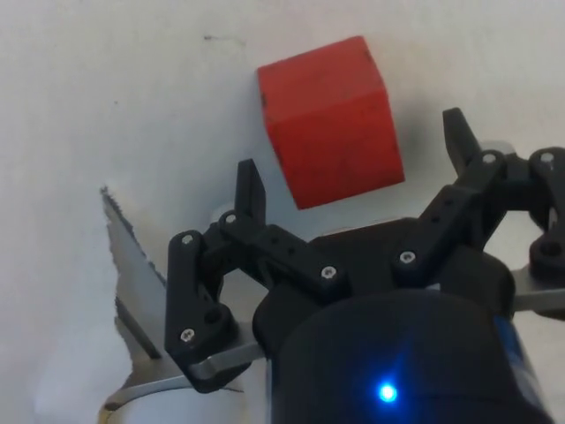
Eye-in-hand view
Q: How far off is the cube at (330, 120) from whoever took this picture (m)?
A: 0.208
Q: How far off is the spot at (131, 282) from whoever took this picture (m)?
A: 0.336
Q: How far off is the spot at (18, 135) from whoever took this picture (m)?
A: 0.259
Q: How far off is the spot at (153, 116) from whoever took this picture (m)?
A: 0.258
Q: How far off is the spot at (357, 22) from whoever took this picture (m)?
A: 0.235
